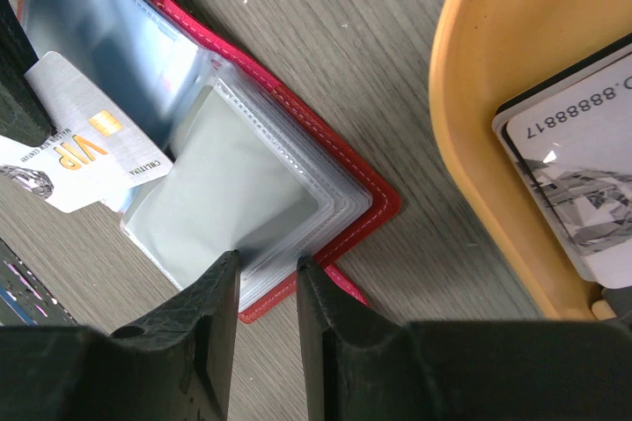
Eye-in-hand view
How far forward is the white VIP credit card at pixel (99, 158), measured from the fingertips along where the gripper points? 3.0cm
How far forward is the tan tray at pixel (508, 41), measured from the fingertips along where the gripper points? 1.0cm
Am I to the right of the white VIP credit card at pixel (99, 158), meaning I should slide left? Yes
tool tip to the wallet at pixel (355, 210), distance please 4.4cm
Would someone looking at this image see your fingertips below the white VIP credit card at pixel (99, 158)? Yes
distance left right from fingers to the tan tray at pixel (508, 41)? 6.0cm to the right
